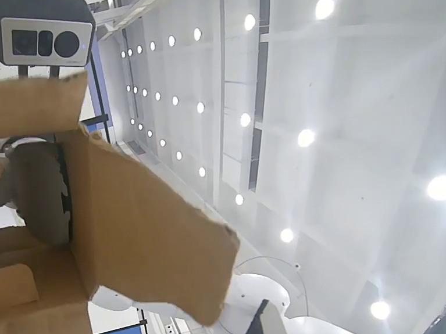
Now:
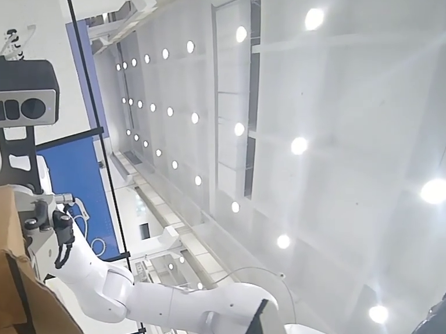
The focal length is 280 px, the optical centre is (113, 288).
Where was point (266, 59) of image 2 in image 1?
[274, 48]
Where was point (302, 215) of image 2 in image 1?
[306, 209]
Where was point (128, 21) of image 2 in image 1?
[134, 7]
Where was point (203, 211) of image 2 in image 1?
[207, 203]
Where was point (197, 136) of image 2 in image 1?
[203, 127]
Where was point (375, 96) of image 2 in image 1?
[385, 89]
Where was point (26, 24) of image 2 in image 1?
hidden
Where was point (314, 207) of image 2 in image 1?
[319, 201]
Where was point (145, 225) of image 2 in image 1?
hidden
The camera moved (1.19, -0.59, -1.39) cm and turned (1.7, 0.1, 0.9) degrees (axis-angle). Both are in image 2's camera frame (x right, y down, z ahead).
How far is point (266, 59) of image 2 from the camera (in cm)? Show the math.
Match in image 1: (274, 48)
Lens distortion: too large to triangulate
Depth by eye ≈ 372.2 cm
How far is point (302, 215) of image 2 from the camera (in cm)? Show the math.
Match in image 1: (306, 209)
Lens distortion: too large to triangulate
Depth by eye ≈ 405.5 cm
